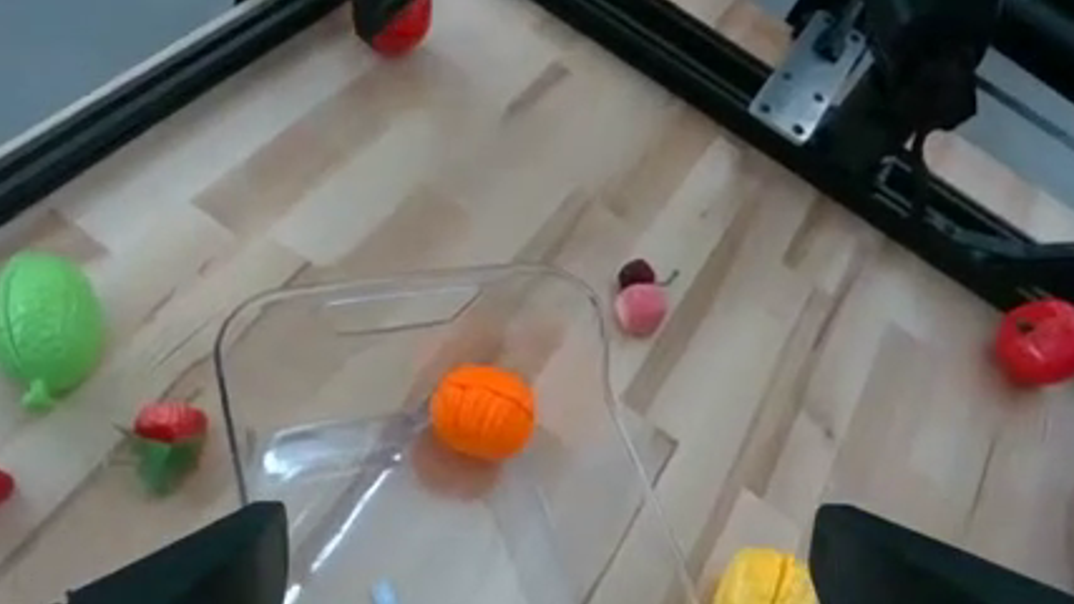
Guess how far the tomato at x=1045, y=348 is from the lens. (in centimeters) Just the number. 55.1
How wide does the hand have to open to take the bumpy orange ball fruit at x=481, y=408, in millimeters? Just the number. 50
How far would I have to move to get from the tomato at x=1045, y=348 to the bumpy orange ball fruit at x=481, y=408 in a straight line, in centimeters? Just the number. 41.9
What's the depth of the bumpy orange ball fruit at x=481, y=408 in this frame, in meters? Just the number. 0.391
